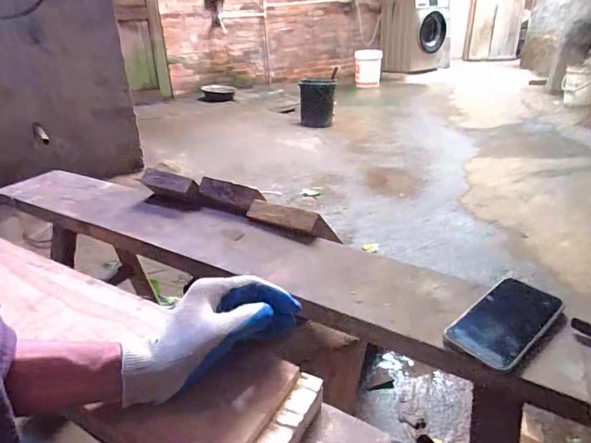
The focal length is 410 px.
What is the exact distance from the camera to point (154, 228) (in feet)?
2.316

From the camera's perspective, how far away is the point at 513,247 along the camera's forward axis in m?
1.571

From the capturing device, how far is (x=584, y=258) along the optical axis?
144.5 cm

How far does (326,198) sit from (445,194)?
59.3 cm

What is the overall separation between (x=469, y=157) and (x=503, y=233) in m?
0.987

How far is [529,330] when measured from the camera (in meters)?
0.467

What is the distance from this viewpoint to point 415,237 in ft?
5.525

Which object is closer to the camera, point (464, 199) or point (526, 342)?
point (526, 342)

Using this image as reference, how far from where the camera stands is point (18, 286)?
0.502m

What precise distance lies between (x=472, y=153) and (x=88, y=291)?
253.4cm

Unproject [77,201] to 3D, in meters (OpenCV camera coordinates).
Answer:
(-0.438, -0.039, 0.820)

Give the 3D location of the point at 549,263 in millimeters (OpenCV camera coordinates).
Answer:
(916, 150, 1471)

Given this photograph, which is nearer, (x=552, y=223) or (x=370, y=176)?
(x=552, y=223)

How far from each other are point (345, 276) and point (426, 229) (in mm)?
1258

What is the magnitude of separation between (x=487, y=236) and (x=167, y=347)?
1.591 meters

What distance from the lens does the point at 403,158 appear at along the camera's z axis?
8.329ft

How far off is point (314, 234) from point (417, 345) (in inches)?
9.81

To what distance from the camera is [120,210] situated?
30.08 inches

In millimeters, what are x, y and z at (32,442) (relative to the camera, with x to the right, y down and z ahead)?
(-545, 459, 846)

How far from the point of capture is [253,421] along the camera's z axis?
1.108ft

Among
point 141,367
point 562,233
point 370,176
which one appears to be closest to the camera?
point 141,367

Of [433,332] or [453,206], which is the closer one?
[433,332]

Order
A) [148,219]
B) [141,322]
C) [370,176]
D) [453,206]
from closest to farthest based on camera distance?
1. [141,322]
2. [148,219]
3. [453,206]
4. [370,176]
